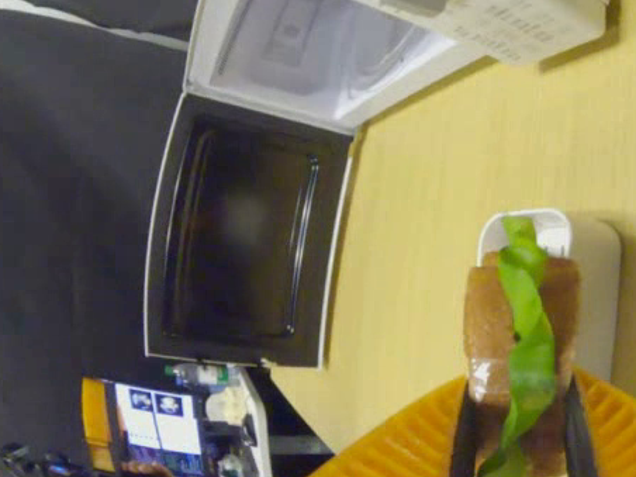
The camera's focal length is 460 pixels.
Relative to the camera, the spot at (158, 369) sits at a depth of 1422 mm.
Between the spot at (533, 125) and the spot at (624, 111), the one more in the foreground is the spot at (624, 111).
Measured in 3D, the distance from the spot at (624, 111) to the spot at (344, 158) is 433 mm.
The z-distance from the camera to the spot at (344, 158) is 612 mm.
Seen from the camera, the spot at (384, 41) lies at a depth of 463 mm.
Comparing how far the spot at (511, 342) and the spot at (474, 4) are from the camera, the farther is the spot at (474, 4).
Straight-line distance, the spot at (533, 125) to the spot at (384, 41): 261 mm.
